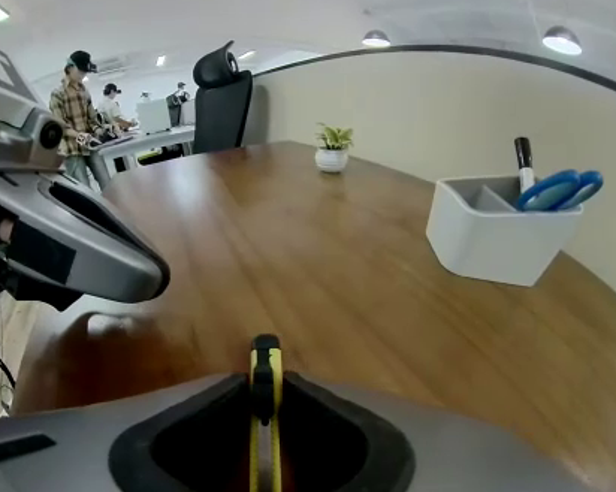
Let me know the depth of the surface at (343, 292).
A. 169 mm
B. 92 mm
A
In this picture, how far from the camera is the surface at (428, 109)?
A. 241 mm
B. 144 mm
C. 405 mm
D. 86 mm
C
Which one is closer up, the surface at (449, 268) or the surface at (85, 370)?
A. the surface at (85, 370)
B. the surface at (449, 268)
A
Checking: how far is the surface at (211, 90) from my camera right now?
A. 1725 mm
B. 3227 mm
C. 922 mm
C
